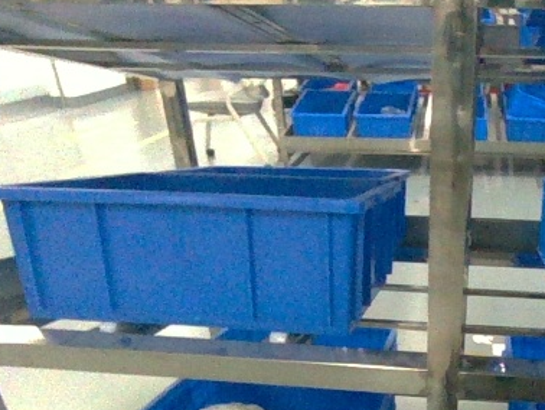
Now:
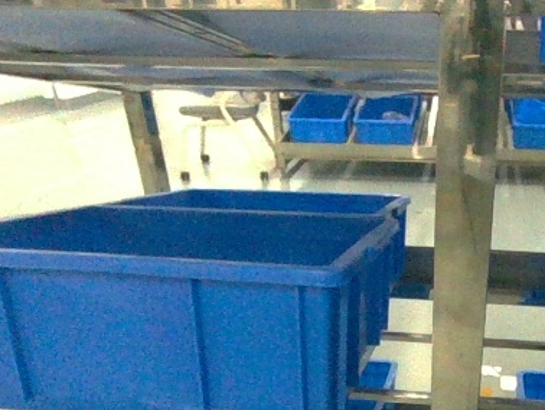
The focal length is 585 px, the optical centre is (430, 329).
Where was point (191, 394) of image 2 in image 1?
[243, 303]
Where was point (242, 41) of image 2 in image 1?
[285, 29]
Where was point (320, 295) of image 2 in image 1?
[344, 220]
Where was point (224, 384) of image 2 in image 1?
[268, 294]
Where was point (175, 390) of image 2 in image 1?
[230, 300]
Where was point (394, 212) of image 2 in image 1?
[396, 179]
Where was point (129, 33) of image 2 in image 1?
[200, 23]
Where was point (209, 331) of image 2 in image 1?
[258, 251]
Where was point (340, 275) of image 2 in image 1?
[360, 204]
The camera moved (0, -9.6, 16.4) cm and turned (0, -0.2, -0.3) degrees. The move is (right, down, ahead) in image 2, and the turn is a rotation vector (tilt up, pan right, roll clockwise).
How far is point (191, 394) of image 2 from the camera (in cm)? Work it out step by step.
Same point in image 1: (243, 303)
Lens distortion: small
Without the rotation = (243, 303) rotated by (0, 0.2, 0.3) degrees = (245, 302)
Disparity in y = 302 - 394 = -92 px
Pixels from centre = 302 - 329 = -27 px
Depth = (focal length × move down - pixels from centre × move ahead) / disparity = (585 × (-9.6) - (-27) × 16.4) / (-92) = (-5616 - (-442.8)) / (-92) = -5173.2 / (-92) = 56.2 cm
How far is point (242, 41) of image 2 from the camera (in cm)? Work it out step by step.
Same point in image 1: (285, 29)
Lens distortion: small
Without the rotation = (285, 29) rotated by (0, 0.2, 0.3) degrees = (289, 29)
Disparity in x = 289 - 242 = 47 px
Pixels from centre = 289 - 430 = -141 px
Depth = (focal length × move right - pixels from centre × move ahead) / disparity = (585 × 0 - (-141) × 16.4) / 47 = (0 - (-2312.4)) / 47 = 2312.4 / 47 = 49.2 cm
